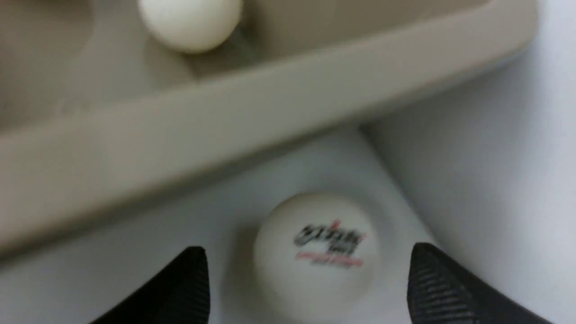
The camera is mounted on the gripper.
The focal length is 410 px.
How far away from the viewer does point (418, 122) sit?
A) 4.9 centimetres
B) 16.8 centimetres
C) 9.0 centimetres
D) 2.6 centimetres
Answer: B) 16.8 centimetres
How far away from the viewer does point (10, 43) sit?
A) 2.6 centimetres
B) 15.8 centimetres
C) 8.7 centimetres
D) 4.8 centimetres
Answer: B) 15.8 centimetres
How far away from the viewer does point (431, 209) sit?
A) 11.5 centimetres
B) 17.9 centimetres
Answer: B) 17.9 centimetres
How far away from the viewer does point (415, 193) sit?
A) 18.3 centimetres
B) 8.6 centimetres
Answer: A) 18.3 centimetres
